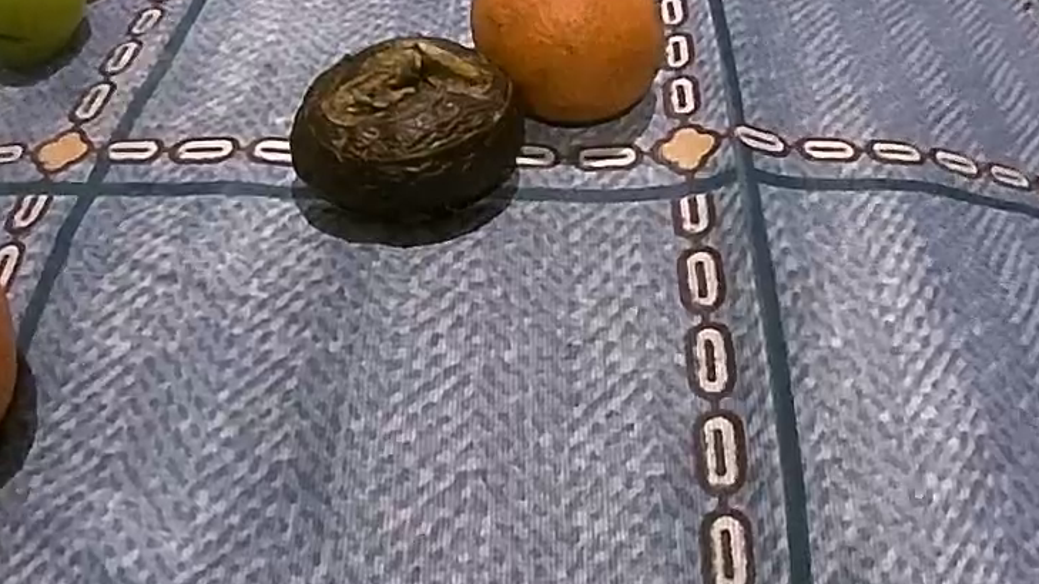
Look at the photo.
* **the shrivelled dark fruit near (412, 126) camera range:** 14.1 cm
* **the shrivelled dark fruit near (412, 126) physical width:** 4.0 cm
